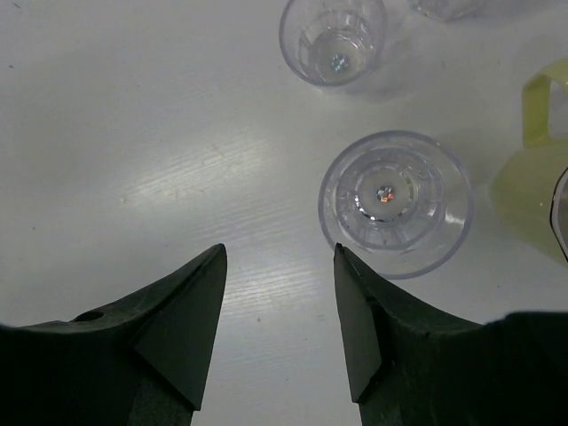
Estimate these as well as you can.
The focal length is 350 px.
camera-to-point <57, 59> distance: 32.1 centimetres
distance point <453, 264> to point <306, 319>: 13.0 centimetres
depth of point <490, 299>: 27.4 centimetres
3D distance between point <57, 59> and point <153, 220>: 17.4 centimetres
line length point <409, 43> to point <490, 299>: 20.9 centimetres
